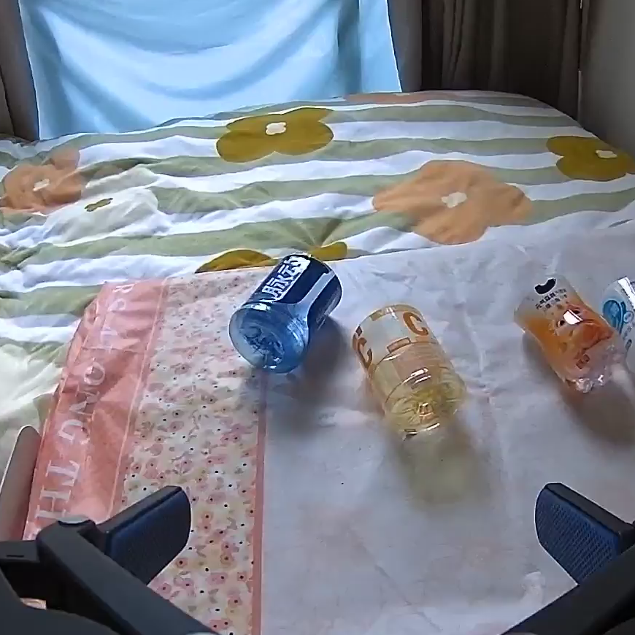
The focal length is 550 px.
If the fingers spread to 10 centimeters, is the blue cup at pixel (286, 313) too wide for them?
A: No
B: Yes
A

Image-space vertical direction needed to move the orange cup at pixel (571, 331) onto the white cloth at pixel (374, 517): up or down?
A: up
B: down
B

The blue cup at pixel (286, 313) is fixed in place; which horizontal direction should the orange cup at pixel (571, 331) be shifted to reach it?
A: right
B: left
B

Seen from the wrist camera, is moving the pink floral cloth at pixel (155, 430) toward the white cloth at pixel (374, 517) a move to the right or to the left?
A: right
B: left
A

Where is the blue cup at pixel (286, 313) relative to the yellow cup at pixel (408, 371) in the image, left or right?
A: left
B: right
A

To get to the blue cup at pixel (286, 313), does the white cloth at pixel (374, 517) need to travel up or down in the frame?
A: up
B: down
A

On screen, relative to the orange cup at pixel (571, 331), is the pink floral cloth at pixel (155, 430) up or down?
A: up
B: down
B

